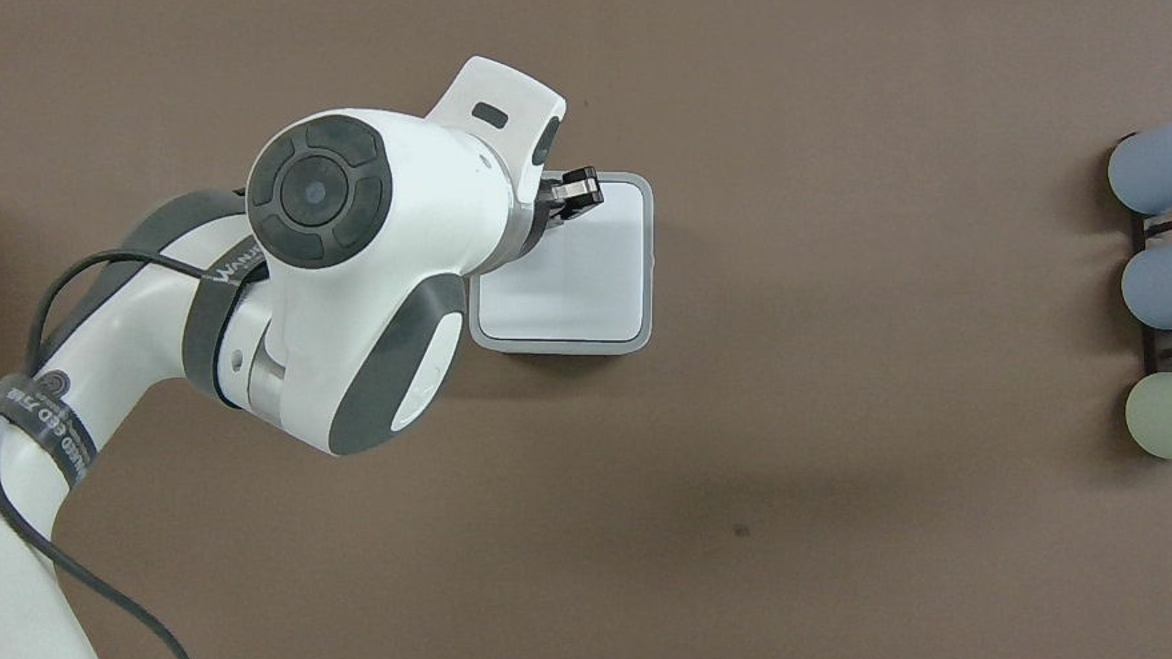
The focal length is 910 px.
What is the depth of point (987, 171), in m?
0.896
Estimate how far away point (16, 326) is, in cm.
86.2
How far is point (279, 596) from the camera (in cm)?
83.6
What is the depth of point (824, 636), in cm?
84.2
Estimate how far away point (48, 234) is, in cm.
88.2
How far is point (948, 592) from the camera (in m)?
0.848
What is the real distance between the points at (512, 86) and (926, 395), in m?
0.539
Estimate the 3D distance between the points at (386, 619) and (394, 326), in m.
0.493
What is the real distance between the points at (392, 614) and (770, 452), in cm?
37.9
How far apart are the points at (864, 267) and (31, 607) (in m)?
0.733
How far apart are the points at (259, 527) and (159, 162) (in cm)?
36.4
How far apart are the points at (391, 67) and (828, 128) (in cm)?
43.7
